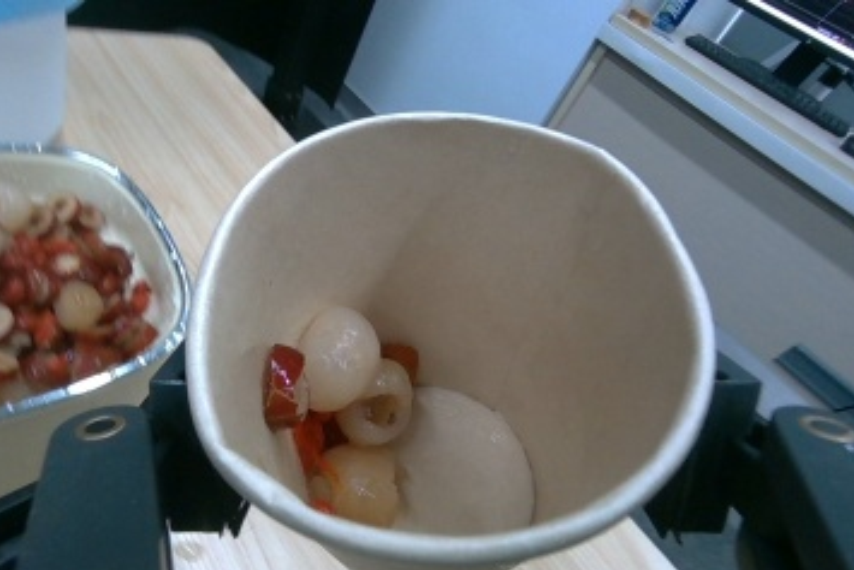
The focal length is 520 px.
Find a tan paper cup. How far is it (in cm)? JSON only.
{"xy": [458, 222], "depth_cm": 11.7}
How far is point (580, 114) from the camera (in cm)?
139.2
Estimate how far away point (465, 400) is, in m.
0.153
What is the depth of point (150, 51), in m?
0.607
